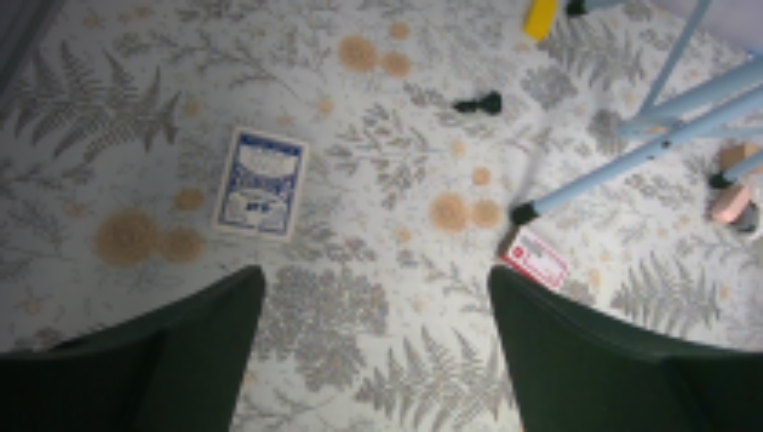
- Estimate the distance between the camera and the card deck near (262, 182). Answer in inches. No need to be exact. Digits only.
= 13
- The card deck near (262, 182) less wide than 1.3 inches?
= No
